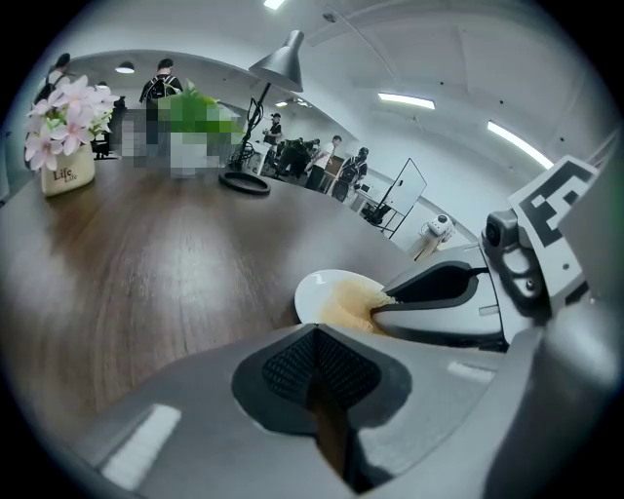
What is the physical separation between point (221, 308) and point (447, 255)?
197 millimetres

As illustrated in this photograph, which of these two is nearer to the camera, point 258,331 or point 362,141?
point 258,331

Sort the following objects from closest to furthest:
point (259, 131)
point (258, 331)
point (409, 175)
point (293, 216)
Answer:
point (258, 331)
point (293, 216)
point (409, 175)
point (259, 131)

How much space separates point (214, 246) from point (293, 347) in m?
0.14

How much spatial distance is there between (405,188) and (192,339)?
3066 millimetres

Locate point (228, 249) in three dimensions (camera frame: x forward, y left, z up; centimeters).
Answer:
(15.8, 9.9, 0.2)

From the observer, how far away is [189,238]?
14.1 cm

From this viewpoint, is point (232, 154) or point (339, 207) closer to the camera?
point (232, 154)

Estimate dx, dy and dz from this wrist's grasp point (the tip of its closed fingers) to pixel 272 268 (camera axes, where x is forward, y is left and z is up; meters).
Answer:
(0.058, 0.056, 0.034)

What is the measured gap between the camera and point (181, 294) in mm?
94

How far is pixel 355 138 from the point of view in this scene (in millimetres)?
3850

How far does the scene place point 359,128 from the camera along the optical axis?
11.394 ft

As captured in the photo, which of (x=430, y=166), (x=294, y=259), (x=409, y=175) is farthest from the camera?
(x=430, y=166)

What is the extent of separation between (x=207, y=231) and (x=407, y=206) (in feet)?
11.00

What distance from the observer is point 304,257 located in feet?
0.70

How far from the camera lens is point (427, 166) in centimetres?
260.5

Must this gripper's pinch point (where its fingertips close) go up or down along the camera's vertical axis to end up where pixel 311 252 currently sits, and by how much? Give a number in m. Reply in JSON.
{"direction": "up", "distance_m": 0.051}

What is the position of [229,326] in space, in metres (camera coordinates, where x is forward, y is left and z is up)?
(0.096, 0.064, -0.058)

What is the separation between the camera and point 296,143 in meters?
2.78

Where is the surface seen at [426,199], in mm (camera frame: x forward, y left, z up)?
(2739, -2548, 1187)

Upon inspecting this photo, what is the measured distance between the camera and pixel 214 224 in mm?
180

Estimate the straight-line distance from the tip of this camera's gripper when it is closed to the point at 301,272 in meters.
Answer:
0.08

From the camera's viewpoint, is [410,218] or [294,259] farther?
[410,218]

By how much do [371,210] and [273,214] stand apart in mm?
3338

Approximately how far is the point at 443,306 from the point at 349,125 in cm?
493.8

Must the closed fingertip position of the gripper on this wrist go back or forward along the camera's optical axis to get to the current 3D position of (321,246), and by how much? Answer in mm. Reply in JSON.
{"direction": "forward", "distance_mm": 156}

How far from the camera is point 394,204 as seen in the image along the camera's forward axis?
95.82 inches
